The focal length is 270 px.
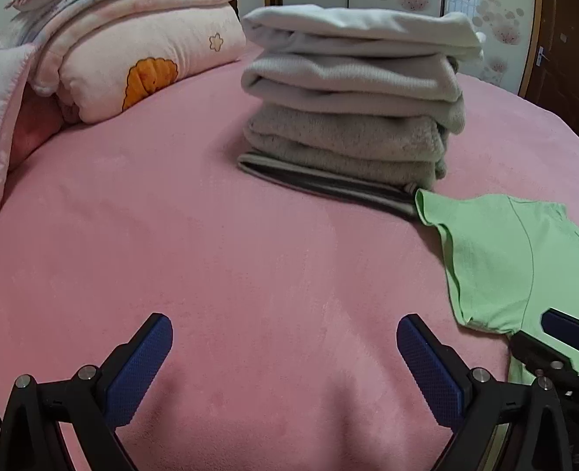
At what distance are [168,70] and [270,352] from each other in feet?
2.213

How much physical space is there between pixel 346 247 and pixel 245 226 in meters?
0.092

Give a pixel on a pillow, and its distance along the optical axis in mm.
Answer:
[117,45], 379 mm

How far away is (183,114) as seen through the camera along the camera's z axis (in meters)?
0.431

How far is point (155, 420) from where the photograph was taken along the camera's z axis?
0.415ft

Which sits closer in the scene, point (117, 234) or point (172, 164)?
point (117, 234)

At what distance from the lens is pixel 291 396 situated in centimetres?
14.5

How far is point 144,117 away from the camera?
0.444 meters

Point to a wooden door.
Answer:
(562, 32)

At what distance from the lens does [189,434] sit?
12.3 cm

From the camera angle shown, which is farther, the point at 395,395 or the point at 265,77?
the point at 265,77

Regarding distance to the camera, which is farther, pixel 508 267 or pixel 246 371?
pixel 508 267

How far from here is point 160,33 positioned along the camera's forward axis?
440mm

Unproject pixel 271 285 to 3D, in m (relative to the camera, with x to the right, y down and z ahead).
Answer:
(-0.013, 0.038, 0.201)

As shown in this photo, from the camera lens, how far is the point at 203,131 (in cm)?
37.7

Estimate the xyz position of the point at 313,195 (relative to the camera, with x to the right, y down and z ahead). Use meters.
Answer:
(0.025, -0.042, 0.276)

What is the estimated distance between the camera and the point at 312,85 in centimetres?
22.2

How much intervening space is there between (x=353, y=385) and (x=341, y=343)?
3.0 cm

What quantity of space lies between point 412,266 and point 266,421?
0.165 metres
